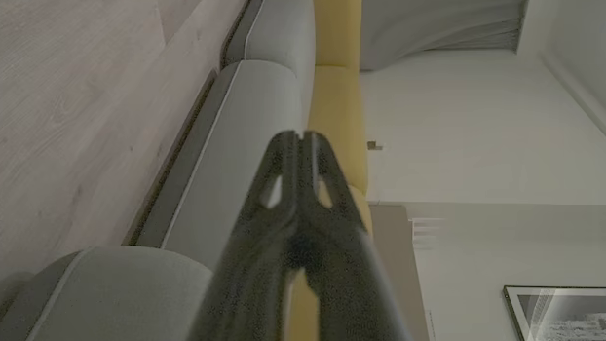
Prompt: depth from camera for the surface at (390, 47)
Response: 3.88 m

Prompt: depth from camera for the surface at (280, 122)
Response: 1.59 m

Prompt: depth from camera for the surface at (496, 307)
Response: 2.54 m

Prompt: depth from camera for the surface at (149, 231)
Response: 1.18 m

Prompt: depth from camera for the surface at (59, 131)
Response: 0.88 m

Prompt: depth from camera for the surface at (67, 192)
Response: 0.93 m

Prompt: Estimate depth: the surface at (397, 44).
Response: 3.88 m

